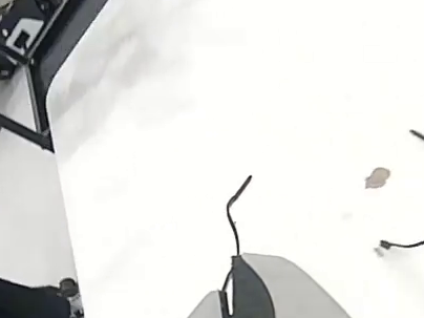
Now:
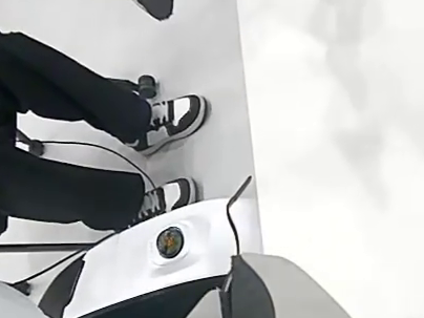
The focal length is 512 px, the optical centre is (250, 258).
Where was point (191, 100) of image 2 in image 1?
hidden
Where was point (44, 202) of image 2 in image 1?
out of view
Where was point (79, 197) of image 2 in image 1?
out of view
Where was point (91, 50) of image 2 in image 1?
[23, 267]
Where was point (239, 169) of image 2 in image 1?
out of view
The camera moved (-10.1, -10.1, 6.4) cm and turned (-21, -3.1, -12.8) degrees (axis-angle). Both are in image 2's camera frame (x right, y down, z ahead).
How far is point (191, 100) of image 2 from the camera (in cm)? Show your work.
Same point in image 1: hidden, so can't triangulate
Depth by eye ≈ 115.3 cm
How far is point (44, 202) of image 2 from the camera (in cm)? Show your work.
Same point in image 1: out of view, so can't triangulate
Depth by eye ≈ 96.4 cm
